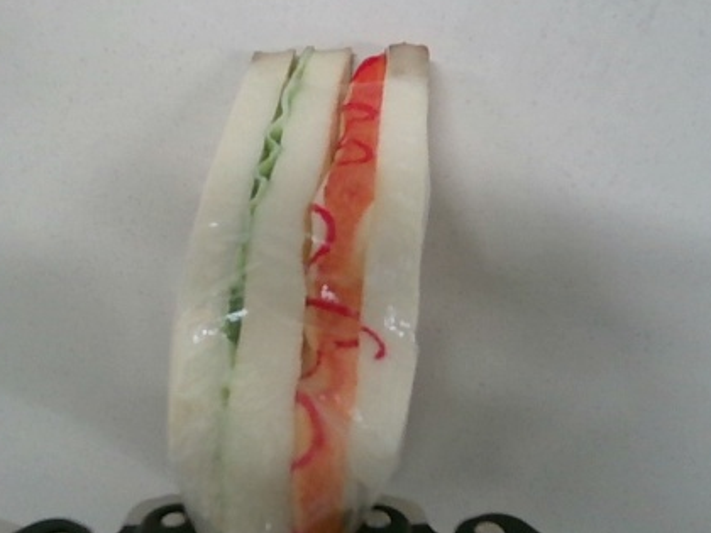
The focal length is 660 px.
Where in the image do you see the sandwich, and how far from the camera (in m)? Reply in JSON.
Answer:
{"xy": [305, 334], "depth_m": 0.115}

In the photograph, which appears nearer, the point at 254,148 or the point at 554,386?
the point at 254,148

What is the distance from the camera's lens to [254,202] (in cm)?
12.6

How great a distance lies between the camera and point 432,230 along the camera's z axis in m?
0.20

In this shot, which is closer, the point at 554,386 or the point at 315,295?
the point at 315,295

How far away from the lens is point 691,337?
202 millimetres

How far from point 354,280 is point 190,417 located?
0.122 ft

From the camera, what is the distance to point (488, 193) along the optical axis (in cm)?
19.4

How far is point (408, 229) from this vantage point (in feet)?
0.41

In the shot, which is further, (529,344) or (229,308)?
(529,344)

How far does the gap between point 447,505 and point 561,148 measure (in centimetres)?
12.3

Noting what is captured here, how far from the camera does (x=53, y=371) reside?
0.22 meters

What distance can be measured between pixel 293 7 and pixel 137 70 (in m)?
0.05

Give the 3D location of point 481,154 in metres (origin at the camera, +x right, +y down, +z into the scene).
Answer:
(0.036, -0.032, 0.191)

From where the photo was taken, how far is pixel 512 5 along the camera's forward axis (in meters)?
0.18

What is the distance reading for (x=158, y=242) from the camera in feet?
0.67

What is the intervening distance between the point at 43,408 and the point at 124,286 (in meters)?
0.06

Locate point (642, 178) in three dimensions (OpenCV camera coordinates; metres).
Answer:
(0.082, -0.025, 0.190)
